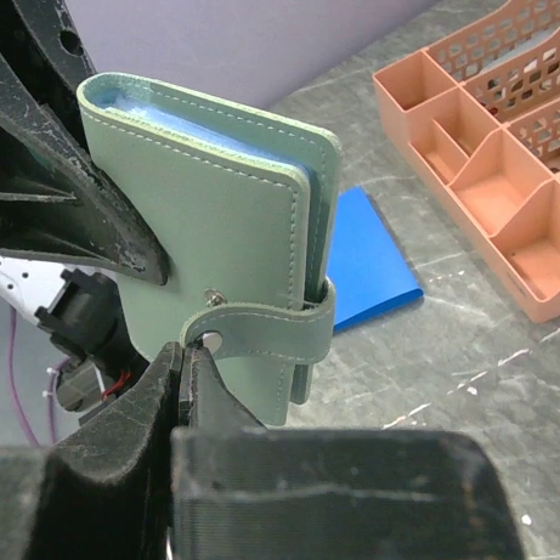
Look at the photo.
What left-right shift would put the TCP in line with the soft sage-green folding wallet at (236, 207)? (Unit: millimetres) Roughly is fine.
Right 12 millimetres
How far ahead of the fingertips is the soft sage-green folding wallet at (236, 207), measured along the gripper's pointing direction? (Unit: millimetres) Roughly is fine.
17 millimetres
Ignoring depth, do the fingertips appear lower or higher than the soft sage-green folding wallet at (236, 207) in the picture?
Lower
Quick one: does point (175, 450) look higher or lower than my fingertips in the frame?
Lower
